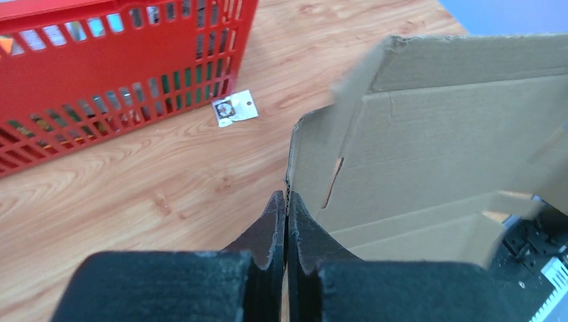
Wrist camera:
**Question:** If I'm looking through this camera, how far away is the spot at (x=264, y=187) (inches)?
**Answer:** 16.9 inches

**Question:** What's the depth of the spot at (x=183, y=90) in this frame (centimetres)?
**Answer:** 38.9 centimetres

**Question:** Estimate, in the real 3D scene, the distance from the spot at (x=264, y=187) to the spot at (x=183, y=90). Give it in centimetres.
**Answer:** 17.5 centimetres

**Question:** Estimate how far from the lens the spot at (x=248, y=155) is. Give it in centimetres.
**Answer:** 44.5 centimetres

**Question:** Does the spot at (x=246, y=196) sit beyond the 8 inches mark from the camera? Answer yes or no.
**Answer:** yes

